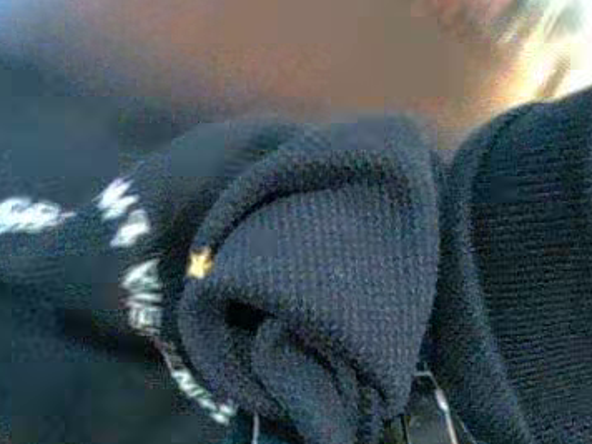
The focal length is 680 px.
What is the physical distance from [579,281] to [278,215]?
4.7 cm

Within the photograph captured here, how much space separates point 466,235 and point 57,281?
0.079 metres

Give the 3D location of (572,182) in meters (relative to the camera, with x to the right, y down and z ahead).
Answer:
(0.040, -0.006, 0.099)

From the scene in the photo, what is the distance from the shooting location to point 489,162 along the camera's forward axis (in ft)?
0.363

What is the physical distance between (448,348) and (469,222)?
2.1 cm

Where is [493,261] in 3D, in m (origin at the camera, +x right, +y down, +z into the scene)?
(0.031, 0.006, 0.109)

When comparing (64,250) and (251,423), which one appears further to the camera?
(64,250)

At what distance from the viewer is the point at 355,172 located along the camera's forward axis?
0.304 feet

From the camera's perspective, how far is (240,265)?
85mm

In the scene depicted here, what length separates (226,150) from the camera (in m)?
0.117

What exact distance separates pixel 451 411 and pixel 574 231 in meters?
0.034

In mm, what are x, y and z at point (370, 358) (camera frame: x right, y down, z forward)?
(9, 17, 82)

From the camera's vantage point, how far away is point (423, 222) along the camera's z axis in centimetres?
9.3

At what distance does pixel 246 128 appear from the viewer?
12.4 centimetres

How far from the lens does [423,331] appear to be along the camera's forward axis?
0.289 feet

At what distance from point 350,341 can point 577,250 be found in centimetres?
4.1

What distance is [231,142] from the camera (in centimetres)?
11.9

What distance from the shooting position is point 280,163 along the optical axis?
3.67 inches
